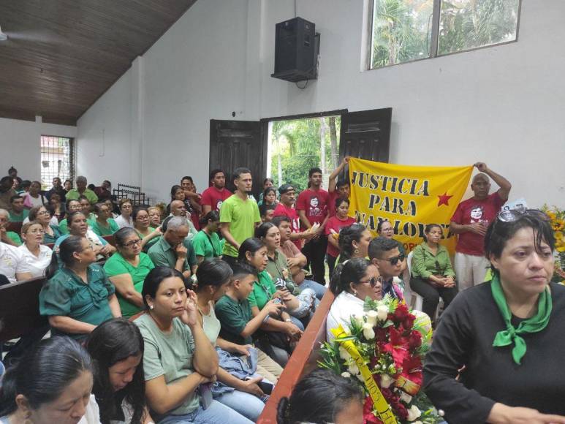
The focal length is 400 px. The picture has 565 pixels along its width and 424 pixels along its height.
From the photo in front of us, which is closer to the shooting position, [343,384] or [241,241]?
[343,384]

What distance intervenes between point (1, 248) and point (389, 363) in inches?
134

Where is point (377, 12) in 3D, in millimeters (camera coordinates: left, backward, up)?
(-1428, -6039, 2993)

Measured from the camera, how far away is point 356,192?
18.1ft

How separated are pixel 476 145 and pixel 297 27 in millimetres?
3267

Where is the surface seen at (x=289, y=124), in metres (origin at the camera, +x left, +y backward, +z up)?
(-0.13, -8.10, 1.76)

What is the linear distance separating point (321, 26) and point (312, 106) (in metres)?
1.28

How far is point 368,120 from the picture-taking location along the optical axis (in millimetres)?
5898

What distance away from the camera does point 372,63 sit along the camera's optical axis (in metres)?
6.09

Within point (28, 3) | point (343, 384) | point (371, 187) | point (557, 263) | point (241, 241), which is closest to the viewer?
point (343, 384)

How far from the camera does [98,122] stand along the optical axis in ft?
38.1

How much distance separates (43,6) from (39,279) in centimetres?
750

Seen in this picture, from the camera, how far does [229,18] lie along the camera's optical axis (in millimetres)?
8125

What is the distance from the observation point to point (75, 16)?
827 centimetres

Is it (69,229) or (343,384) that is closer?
(343,384)

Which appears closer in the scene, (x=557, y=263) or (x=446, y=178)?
(x=557, y=263)

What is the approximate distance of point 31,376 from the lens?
123 cm

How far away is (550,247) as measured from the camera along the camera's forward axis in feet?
3.90

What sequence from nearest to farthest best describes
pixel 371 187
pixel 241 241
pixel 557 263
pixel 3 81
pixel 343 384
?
pixel 343 384 < pixel 557 263 < pixel 241 241 < pixel 371 187 < pixel 3 81

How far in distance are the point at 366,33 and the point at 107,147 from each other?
814 cm

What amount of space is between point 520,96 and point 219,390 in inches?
179

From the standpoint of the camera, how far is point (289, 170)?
8555 mm

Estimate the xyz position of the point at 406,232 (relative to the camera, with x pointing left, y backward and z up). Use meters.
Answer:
(-1.57, -5.06, -0.25)
